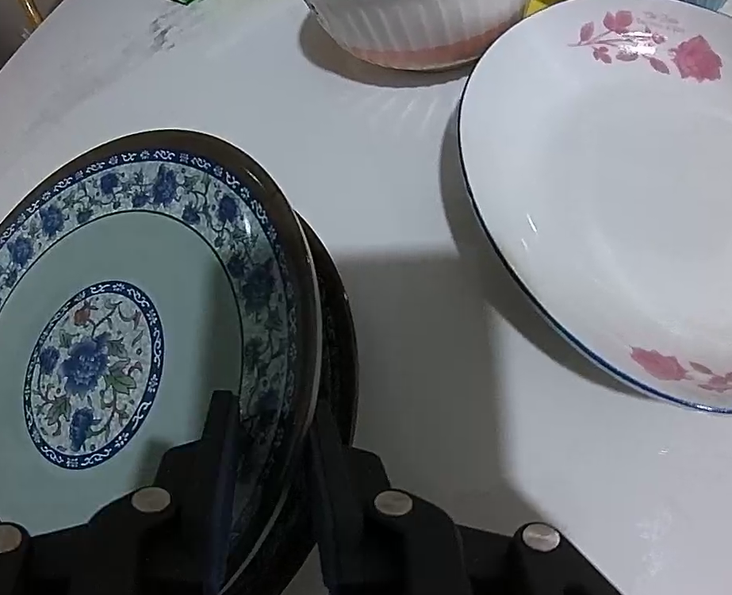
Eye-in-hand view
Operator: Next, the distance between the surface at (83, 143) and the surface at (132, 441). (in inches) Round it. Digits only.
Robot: 9
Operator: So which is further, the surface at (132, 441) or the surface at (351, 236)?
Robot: surface at (351, 236)
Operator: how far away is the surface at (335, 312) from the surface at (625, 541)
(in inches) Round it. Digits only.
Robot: 4
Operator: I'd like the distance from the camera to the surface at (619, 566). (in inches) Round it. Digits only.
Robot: 4
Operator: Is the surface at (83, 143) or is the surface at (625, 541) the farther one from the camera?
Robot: surface at (83, 143)
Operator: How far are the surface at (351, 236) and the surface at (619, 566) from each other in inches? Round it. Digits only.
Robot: 6
